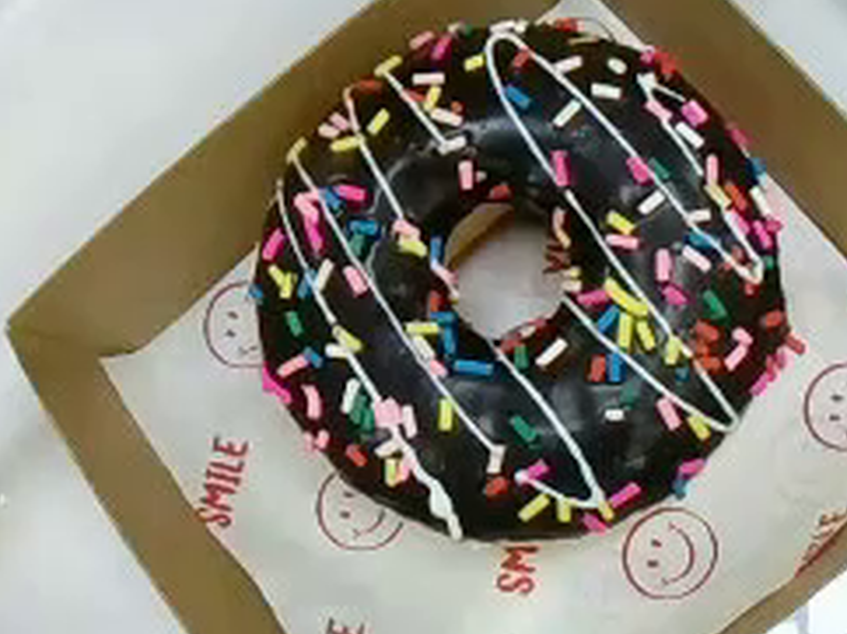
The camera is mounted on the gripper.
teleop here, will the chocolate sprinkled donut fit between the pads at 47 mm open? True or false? False
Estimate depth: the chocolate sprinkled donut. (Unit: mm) Approximately 207 mm
